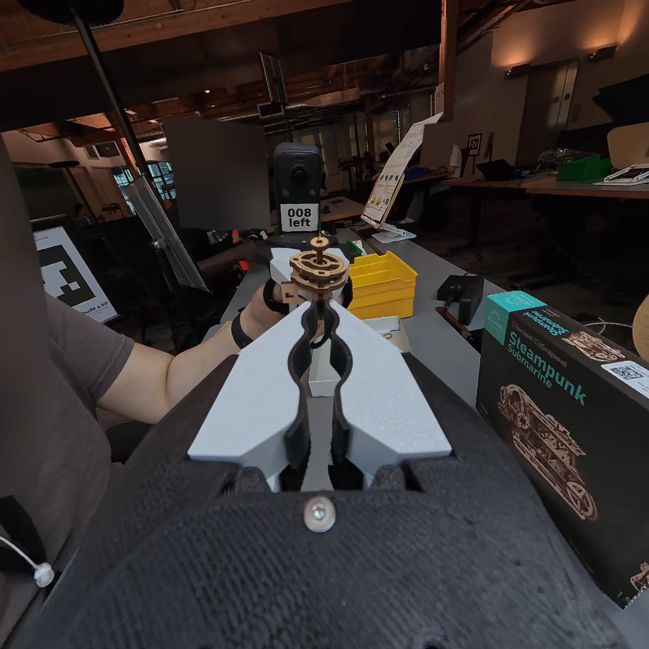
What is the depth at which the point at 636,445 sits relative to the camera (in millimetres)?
160

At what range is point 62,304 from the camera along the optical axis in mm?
365

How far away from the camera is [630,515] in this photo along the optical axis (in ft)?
0.565

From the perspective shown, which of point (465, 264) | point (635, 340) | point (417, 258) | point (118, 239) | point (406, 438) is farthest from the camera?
point (465, 264)

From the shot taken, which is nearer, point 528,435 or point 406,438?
point 406,438

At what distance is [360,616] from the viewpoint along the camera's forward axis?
0.039 meters

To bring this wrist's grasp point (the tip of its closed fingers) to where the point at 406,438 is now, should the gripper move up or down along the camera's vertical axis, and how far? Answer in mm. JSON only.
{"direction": "down", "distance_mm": 41}

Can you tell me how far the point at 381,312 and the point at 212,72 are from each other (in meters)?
5.380

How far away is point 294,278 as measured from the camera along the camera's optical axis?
0.479 feet

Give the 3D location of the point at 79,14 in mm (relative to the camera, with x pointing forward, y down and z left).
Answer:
(1203, -1371, 1084)

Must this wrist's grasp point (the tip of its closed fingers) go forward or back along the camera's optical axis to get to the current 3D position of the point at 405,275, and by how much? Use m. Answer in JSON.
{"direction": "forward", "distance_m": 0.467}

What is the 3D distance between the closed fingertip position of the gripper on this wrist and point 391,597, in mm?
125

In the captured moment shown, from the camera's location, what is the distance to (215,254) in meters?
1.145

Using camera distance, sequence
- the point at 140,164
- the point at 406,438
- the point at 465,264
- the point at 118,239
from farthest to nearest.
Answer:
the point at 465,264
the point at 140,164
the point at 118,239
the point at 406,438

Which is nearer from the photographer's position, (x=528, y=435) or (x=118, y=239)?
(x=528, y=435)

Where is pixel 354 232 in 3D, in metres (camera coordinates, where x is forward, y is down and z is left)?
(1.583, -0.537, -0.172)

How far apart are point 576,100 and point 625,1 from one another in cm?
112.4

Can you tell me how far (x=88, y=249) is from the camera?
75.1 cm

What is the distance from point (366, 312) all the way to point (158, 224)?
0.614 meters

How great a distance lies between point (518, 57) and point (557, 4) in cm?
64.5

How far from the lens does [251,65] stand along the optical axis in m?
4.032

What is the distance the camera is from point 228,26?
12.290 ft

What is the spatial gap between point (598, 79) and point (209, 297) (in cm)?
701.1

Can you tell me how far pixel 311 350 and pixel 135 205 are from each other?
2.287ft

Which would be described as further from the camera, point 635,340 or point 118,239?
point 118,239

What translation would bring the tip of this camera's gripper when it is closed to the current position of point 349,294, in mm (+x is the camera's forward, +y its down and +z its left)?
(97, -15, -24)

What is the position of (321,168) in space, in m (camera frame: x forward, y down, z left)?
(0.256, -0.146, 0.002)
